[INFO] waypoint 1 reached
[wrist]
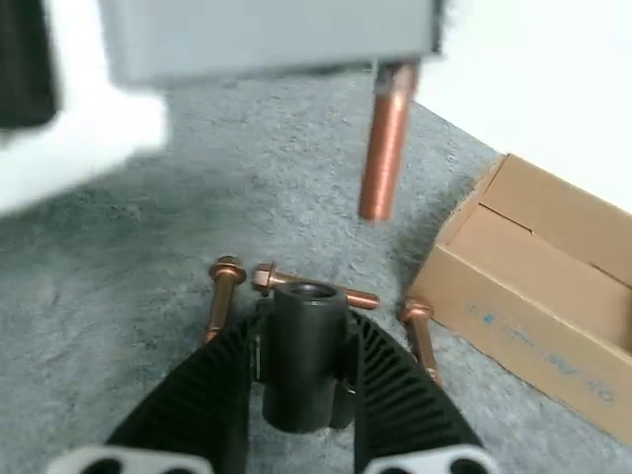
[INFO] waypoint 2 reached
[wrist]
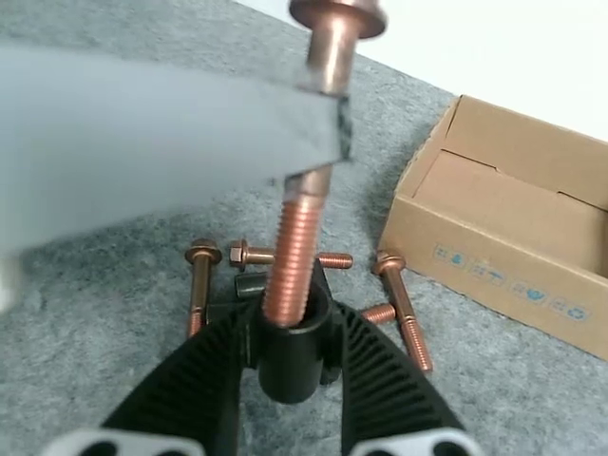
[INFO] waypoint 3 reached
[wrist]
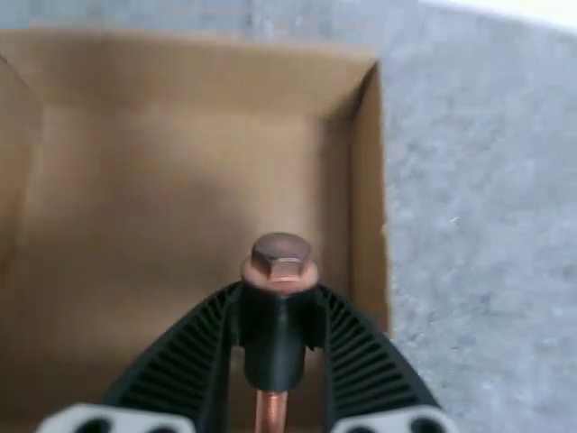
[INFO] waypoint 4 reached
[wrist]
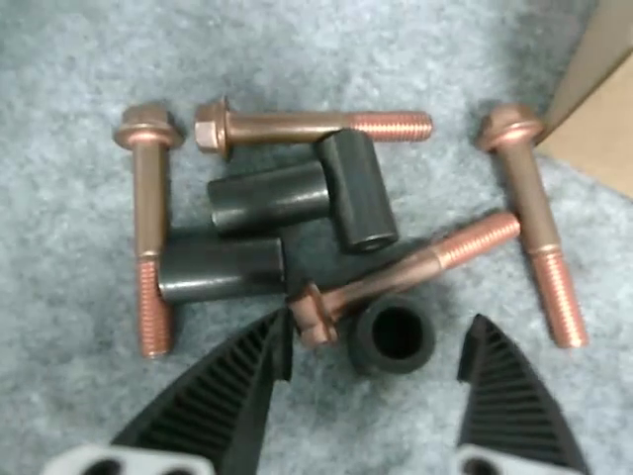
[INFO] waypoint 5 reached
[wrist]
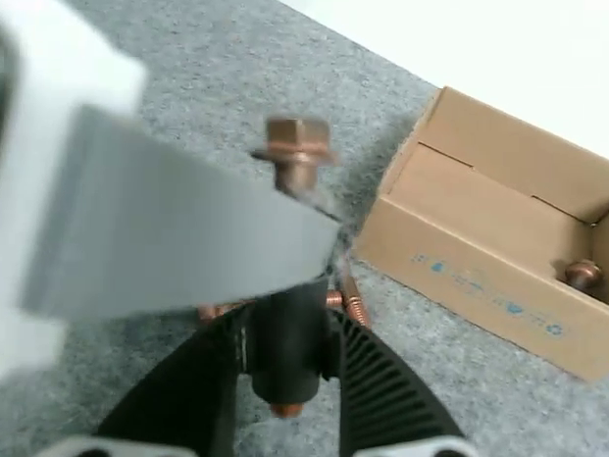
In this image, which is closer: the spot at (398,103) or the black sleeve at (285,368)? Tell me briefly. Going with the black sleeve at (285,368).
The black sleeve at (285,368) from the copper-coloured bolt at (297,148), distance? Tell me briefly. I get 0.051 meters.
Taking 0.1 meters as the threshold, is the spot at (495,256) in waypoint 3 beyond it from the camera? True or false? true
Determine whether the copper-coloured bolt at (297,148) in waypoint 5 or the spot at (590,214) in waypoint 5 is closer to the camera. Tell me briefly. The copper-coloured bolt at (297,148) in waypoint 5 is closer.
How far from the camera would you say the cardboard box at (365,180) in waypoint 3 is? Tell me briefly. Around 0.185 meters.
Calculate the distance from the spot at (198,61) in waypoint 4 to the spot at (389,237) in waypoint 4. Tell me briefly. Straight line: 0.091 meters.
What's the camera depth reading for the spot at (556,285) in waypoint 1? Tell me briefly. About 0.321 meters.
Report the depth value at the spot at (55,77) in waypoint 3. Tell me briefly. The depth is 0.186 meters.
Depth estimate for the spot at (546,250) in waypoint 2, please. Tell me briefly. 0.298 meters.
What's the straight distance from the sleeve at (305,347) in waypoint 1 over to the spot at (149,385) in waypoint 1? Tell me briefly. Close to 0.120 meters.
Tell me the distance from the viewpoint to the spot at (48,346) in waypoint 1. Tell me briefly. 0.200 meters.
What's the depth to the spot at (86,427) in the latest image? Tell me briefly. Its depth is about 0.170 meters.
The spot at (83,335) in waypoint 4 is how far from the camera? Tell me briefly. Estimated at 0.129 meters.
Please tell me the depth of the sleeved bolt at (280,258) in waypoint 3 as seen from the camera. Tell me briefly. The sleeved bolt at (280,258) in waypoint 3 sits about 0.107 meters away.
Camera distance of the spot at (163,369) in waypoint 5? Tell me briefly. Somewhere near 0.090 meters.
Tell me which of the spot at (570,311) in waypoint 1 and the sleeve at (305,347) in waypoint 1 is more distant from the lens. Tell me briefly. The spot at (570,311) in waypoint 1 is the farther one.
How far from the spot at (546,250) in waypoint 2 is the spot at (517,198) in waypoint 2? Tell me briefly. The distance is about 0.054 meters.
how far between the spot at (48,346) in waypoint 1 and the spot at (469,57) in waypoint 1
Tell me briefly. Roughly 0.434 meters in a straight line.
